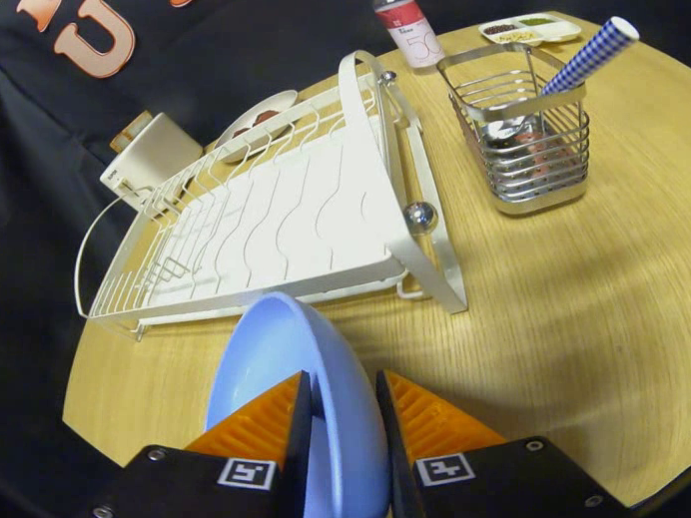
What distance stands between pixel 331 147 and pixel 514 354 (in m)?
0.317

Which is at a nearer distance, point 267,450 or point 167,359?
point 267,450

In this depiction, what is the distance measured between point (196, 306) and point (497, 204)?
0.739 ft

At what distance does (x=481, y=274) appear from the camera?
0.635ft

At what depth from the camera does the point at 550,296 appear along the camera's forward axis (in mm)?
161

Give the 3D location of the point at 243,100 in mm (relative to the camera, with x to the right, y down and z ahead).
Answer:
(-241, -429, 662)

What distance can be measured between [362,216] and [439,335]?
0.144 meters

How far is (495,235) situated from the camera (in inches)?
8.02

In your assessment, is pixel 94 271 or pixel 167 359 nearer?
pixel 167 359

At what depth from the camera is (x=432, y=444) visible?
85mm

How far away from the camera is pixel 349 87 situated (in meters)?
0.151

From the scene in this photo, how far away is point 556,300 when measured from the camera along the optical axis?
158 millimetres

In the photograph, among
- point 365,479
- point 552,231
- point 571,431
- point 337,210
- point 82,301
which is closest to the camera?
point 365,479

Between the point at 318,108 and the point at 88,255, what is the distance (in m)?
0.897

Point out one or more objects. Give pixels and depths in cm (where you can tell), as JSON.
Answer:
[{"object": "white box", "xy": [149, 157], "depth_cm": 48.9}, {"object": "wooden table", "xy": [636, 291]}, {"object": "spoon", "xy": [586, 57]}, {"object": "white divided dish", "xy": [531, 29], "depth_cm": 30.3}, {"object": "small plate", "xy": [250, 119]}, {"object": "white wire dish rack", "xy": [277, 212]}]

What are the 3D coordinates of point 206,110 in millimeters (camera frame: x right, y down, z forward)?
(-346, -423, 684)

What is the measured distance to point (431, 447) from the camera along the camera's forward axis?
8.3 centimetres

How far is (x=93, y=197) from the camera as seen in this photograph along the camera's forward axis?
0.777m
